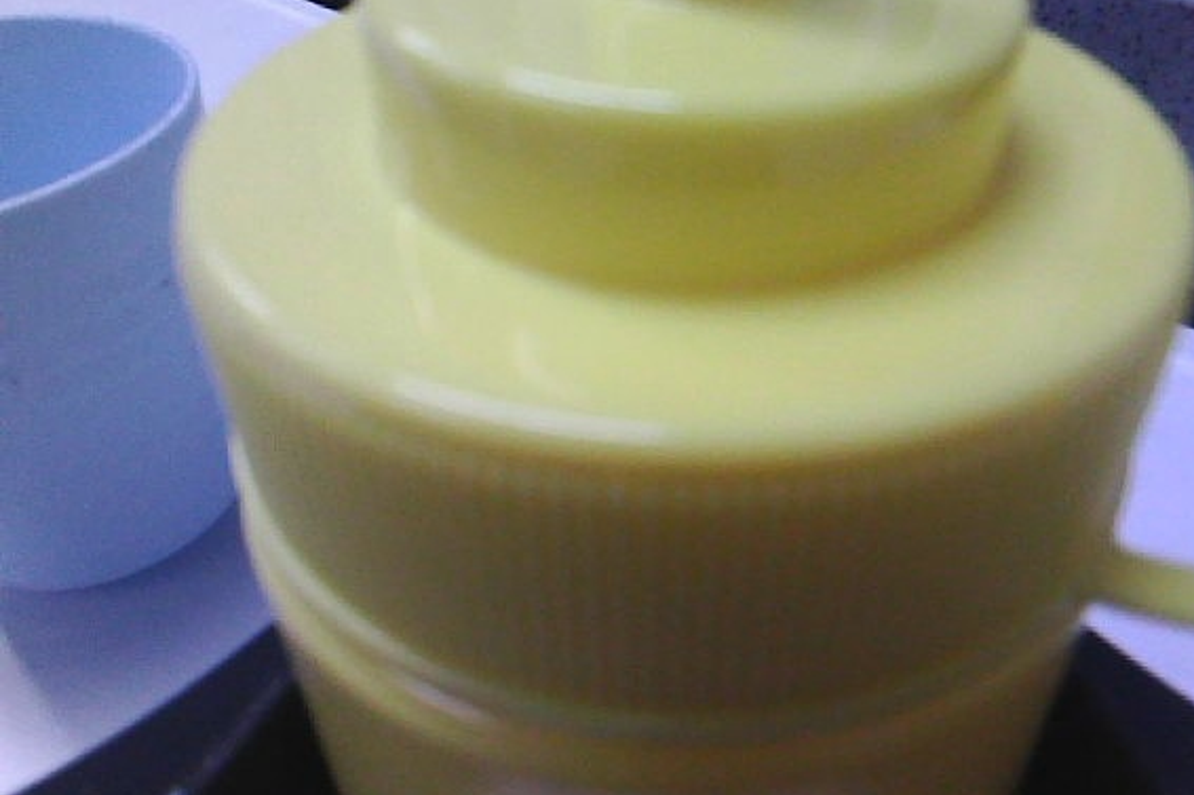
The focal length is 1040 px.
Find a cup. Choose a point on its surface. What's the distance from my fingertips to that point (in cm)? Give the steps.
Where the fingertips would meet: at (695, 627), depth ≈ 11.7 cm
Cup: at (114, 473), depth ≈ 17.4 cm
Ahead = object depth − fingertip depth = 17.4 − 11.7 = 5.7 cm
Right of the fingertips ≈ -9.5 cm
Down from the fingertips ≈ -1.0 cm
Total distance = √(ahead² + right² + down²) = √(5.7² + (-9.5)² + (-1.0)²) = 11.1 cm
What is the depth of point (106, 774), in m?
0.064
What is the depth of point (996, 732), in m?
0.068
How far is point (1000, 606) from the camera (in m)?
0.060
